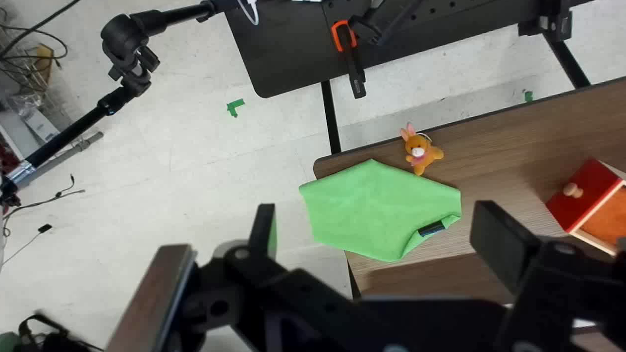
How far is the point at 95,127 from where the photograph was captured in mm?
1593

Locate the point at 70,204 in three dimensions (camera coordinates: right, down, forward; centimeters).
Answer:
(-121.1, 14.4, 182.3)

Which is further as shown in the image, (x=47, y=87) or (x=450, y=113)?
(x=47, y=87)

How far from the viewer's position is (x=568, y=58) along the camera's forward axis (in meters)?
0.93

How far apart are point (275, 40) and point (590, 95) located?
0.54 meters

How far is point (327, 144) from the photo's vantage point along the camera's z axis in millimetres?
1498

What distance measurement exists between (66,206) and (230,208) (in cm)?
85.7

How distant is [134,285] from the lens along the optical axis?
2059 mm

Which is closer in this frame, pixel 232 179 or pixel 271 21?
pixel 271 21

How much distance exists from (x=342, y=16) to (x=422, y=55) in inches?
28.84

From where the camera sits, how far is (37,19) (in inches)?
54.08

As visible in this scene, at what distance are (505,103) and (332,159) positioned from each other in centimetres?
92.8

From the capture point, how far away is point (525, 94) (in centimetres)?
128.6

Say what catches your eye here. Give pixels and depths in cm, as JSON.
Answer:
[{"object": "round wooden knob", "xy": [570, 189], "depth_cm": 63.9}, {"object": "green cloth", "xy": [380, 210], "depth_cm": 74.0}]

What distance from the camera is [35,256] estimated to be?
6.717 feet

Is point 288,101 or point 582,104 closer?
point 582,104

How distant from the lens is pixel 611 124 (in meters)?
0.61

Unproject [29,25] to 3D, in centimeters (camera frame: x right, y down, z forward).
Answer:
(-107.6, -57.2, 138.8)
